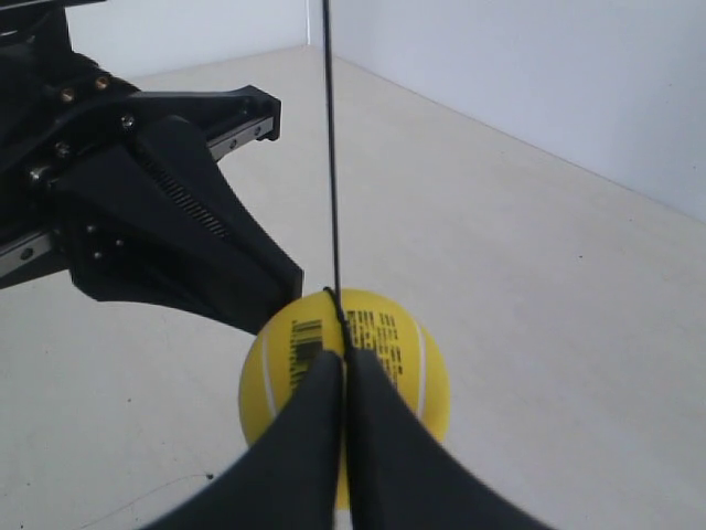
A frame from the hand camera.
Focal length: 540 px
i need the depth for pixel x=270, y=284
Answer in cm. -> 15.2
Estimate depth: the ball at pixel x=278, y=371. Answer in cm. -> 11.7
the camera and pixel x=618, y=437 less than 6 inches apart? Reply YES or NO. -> NO
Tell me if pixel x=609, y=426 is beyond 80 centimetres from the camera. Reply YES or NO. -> NO
